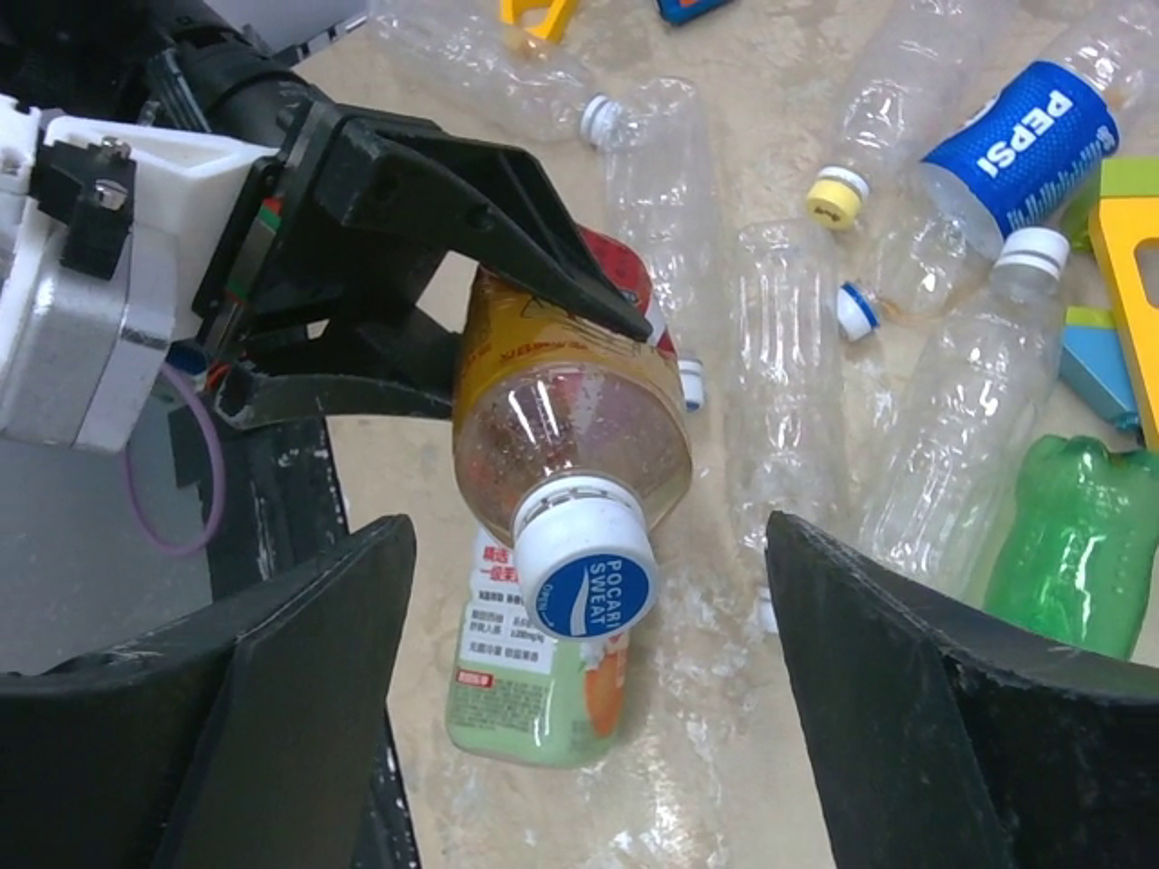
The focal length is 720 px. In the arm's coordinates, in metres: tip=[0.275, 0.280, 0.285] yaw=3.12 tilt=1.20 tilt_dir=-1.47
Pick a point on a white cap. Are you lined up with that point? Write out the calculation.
White cap: pixel (585, 562)
Spot straight below the gripper: (587, 531)
Offset right in the picture ≈ 0.000 m
Offset up in the picture ≈ -0.007 m
Picture right, in the arm's axes = (cos(yaw), sin(yaw)) = (cos(3.12), sin(3.12)) = (-1.000, 0.022)
Picture up, in the arm's axes = (-sin(yaw), cos(yaw)) = (-0.022, -1.000)
Move = offset right × picture right + offset up × picture up = 0.000 × (-1.000, 0.022) + (-0.007) × (-0.022, -1.000) = (0.000, 0.007) m
New position = tip + move = (0.275, 0.280) + (0.000, 0.007) = (0.275, 0.287) m
Distance to move = √(0.000² + 0.007²) = 0.007 m
Lined up (within 0.02 m)? 0.007 < 0.02, so yes
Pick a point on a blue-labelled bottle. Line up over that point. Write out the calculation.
Blue-labelled bottle: pixel (1036, 140)
Spot straight below the gripper: (587, 531)
Offset right in the picture ≈ 0.173 m
Offset up in the picture ≈ 0.229 m
Picture right, in the arm's axes = (cos(yaw), sin(yaw)) = (cos(3.12), sin(3.12)) = (-1.000, 0.022)
Picture up, in the arm's axes = (-sin(yaw), cos(yaw)) = (-0.022, -1.000)
Move = offset right × picture right + offset up × picture up = 0.173 × (-1.000, 0.022) + 0.229 × (-0.022, -1.000) = (-0.178, -0.225) m
New position = tip + move = (0.275, 0.280) + (-0.178, -0.225) = (0.097, 0.055) m
Distance to move = √((-0.178)² + (-0.225)²) = 0.287 m
Lined up to begin with (within 0.02 m)? 0.287 ≥ 0.02, so no
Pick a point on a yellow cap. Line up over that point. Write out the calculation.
Yellow cap: pixel (835, 203)
Spot straight below the gripper: (587, 531)
Offset right in the picture ≈ 0.074 m
Offset up in the picture ≈ 0.218 m
Picture right, in the arm's axes = (cos(yaw), sin(yaw)) = (cos(3.12), sin(3.12)) = (-1.000, 0.022)
Picture up, in the arm's axes = (-sin(yaw), cos(yaw)) = (-0.022, -1.000)
Move = offset right × picture right + offset up × picture up = 0.074 × (-1.000, 0.022) + 0.218 × (-0.022, -1.000) = (-0.079, -0.216) m
New position = tip + move = (0.275, 0.280) + (-0.079, -0.216) = (0.196, 0.064) m
Distance to move = √((-0.079)² + (-0.216)²) = 0.230 m
Lined up to begin with (within 0.02 m)? 0.230 ≥ 0.02, so no
